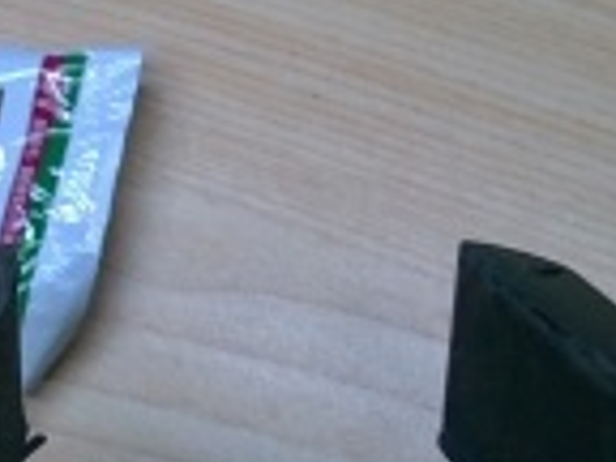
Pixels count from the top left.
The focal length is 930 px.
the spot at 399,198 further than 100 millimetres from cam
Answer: Yes
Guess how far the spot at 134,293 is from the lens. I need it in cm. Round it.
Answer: The spot at 134,293 sits about 14 centimetres away.
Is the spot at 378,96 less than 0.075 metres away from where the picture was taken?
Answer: No
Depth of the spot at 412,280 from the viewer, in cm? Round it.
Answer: About 15 centimetres.
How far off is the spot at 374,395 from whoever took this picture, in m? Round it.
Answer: Roughly 0.14 metres from the viewpoint.
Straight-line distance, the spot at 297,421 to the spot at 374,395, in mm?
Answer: About 12 millimetres apart.
